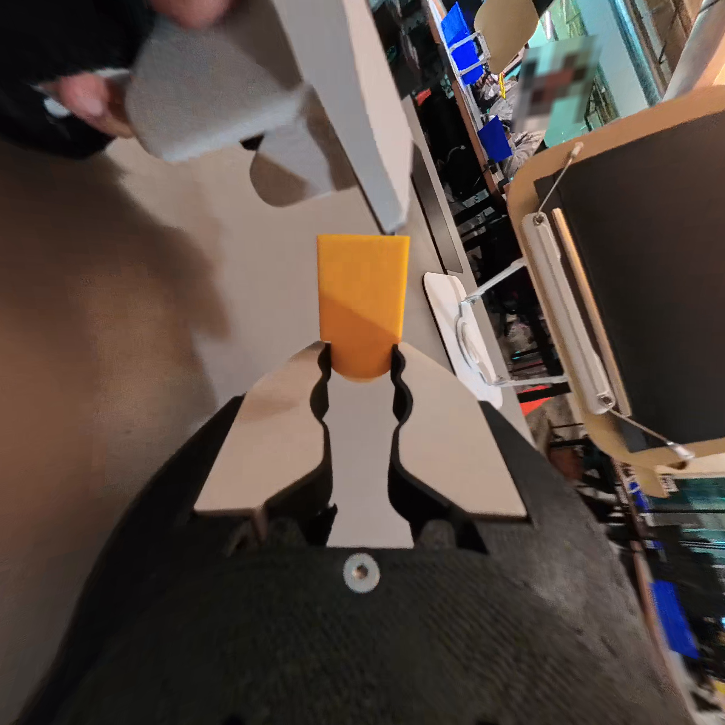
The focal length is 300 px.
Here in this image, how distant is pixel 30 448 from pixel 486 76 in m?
2.652

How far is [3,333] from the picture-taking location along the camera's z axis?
102mm

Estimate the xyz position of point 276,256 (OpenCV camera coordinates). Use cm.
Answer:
(-5.9, -7.3, 20.9)

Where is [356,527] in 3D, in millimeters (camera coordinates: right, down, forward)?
(-4, 106, 195)

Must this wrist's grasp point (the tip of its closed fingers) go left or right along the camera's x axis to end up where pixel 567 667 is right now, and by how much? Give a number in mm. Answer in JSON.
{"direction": "right", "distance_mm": 28}

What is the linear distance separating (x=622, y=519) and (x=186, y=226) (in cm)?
508.2

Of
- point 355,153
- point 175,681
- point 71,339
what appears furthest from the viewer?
point 71,339

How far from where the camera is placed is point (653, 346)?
0.287m

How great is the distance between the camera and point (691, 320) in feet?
0.921

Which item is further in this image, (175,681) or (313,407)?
(313,407)

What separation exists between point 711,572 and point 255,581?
3.857 m

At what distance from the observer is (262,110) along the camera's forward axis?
0.218ft

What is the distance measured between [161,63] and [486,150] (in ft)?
6.774

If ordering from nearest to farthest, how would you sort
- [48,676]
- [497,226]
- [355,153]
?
[355,153], [48,676], [497,226]

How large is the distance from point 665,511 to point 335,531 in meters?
6.340

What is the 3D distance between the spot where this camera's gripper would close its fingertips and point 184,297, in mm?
92

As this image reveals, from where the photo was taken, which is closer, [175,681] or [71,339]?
[175,681]

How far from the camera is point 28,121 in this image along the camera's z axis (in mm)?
111

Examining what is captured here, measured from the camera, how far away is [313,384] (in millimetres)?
100

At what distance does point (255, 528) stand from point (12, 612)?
90 mm

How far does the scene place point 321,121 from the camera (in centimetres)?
12.7

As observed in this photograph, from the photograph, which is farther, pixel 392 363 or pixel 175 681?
pixel 392 363

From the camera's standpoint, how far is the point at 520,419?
587 millimetres

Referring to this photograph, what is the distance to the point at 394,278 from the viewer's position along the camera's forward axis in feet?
0.353

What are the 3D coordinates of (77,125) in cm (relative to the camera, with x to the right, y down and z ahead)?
(-11.1, -9.2, 11.9)

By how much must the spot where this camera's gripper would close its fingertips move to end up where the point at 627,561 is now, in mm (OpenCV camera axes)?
(1741, 1315, 1856)

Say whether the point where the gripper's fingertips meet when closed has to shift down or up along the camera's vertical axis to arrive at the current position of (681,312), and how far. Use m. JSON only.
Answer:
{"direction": "up", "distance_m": 0.039}
